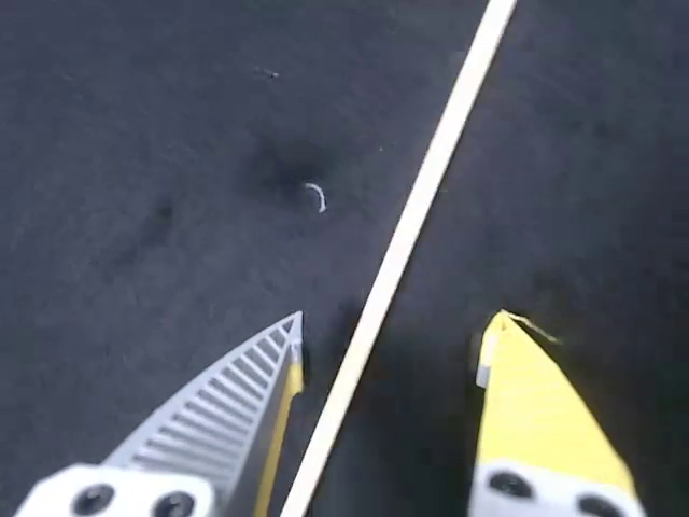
1. Could you estimate how far the desk at (129,161) is from the camera? Use a full sentence.
The range from the camera to the desk at (129,161) is 167 mm.
2. What distance is there between the desk at (129,161) and pixel (401,181)? Use a full sentence.
The vector from the desk at (129,161) to pixel (401,181) has a length of 92 mm.
3. Of pixel (533,306) and pixel (151,205), which one is farther from the camera? Use a full sentence.
Between pixel (151,205) and pixel (533,306), the greater distance from the camera belongs to pixel (151,205).
4. Give the range difference of pixel (426,209) relative to pixel (172,417). Use a full sentence.
Measured from the camera, pixel (426,209) sits behind pixel (172,417) by 56 mm.
5. closer one? pixel (603,380) / pixel (141,285)
Use a full sentence.
Between pixel (603,380) and pixel (141,285), the one more in the foreground is pixel (603,380).
